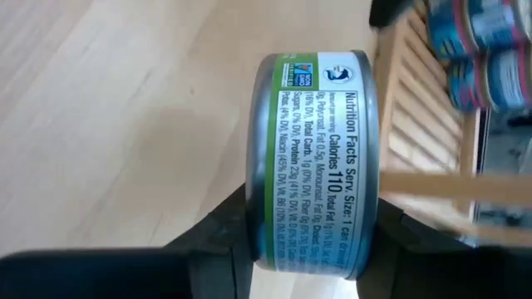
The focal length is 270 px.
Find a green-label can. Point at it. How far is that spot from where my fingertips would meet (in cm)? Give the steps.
Where the fingertips would meet: pixel (292, 195), depth ~ 10.9 cm
Green-label can: pixel (314, 158), depth ~ 7.7 cm
Ahead = object depth - fingertip depth = 7.7 - 10.9 = -3.2 cm
Right of the fingertips ~ 0.3 cm
Down from the fingertips ~ -1.6 cm
Straight-line distance = sqrt(ahead**2 + right**2 + down**2) = sqrt((-3.2)**2 + 0.3**2 + (-1.6)**2) = 3.6 cm
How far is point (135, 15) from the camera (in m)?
0.139
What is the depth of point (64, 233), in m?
0.117
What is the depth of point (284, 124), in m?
0.080
